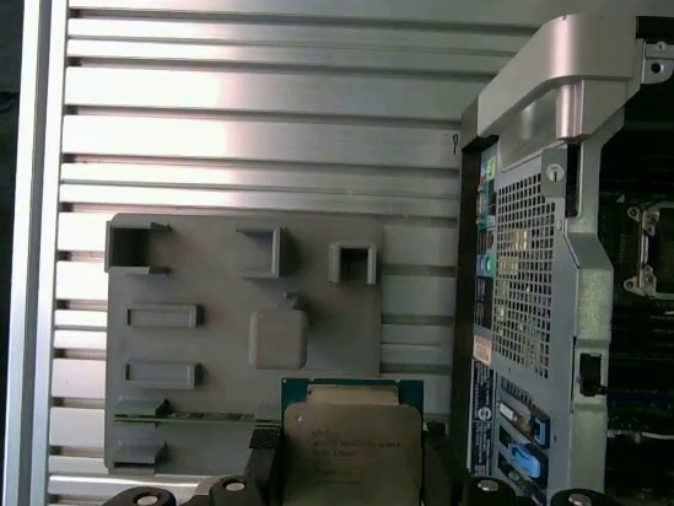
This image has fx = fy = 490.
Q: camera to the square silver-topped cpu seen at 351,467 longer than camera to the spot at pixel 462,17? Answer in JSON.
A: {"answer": false}
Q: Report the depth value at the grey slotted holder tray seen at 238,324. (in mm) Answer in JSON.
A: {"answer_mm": 386}
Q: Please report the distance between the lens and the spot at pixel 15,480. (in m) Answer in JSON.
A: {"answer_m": 0.385}
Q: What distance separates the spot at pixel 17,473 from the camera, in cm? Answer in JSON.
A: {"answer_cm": 38.5}
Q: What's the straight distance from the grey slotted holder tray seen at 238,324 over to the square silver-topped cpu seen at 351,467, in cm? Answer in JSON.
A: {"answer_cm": 25.1}
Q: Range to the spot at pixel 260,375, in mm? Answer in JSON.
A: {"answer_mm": 386}
